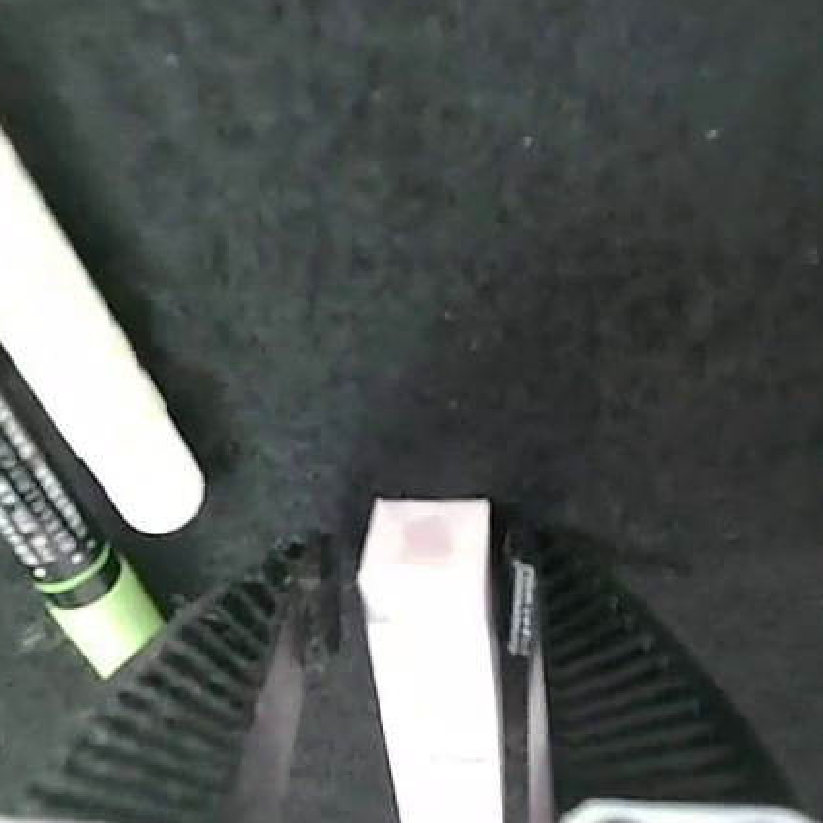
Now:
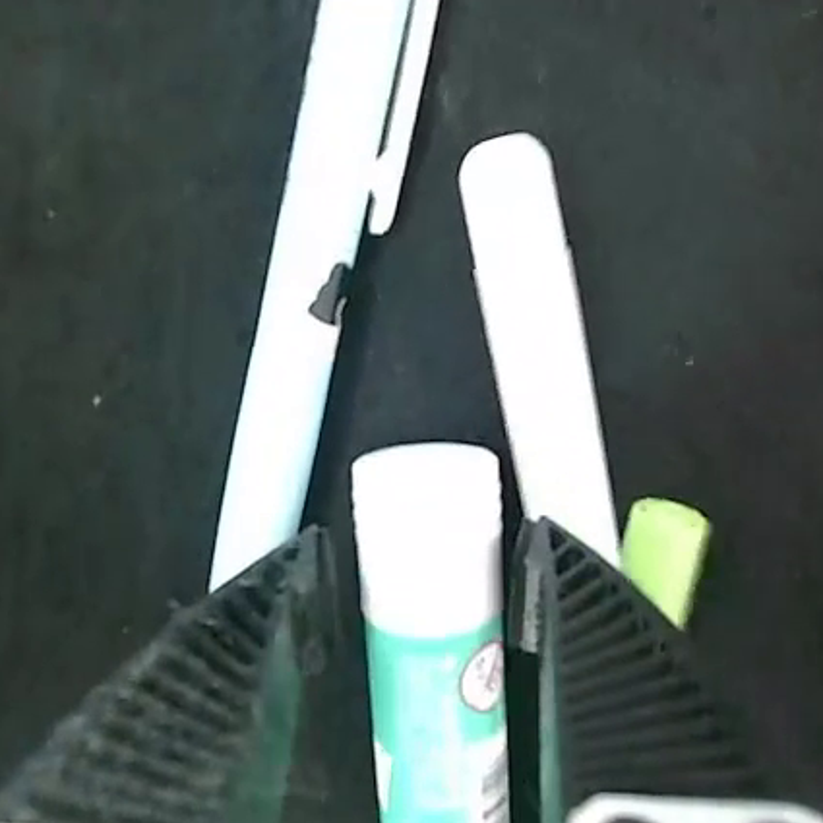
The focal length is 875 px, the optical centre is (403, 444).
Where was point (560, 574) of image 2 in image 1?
on the gripper
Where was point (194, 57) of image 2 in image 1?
out of view
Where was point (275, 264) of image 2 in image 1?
out of view
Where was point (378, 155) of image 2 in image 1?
out of view
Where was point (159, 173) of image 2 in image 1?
out of view
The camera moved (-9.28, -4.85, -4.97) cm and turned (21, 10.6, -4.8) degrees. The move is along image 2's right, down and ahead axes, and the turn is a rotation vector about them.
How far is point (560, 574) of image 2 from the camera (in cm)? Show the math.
Same point in image 1: it moves with the camera, so can't triangulate
Depth: about 11.7 cm
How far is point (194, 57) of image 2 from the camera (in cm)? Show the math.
Same point in image 1: out of view, so can't triangulate
Depth: about 12.4 cm
